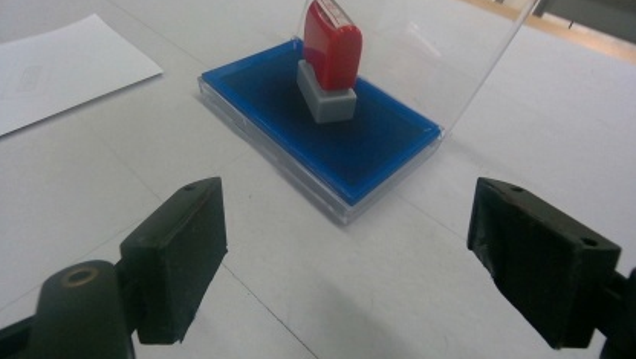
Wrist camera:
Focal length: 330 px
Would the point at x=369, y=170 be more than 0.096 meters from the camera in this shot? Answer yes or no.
Yes
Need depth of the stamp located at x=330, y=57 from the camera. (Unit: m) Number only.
0.167
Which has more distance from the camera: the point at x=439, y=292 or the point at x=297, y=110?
point at x=297, y=110
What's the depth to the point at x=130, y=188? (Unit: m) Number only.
0.171
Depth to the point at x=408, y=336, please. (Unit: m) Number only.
0.138
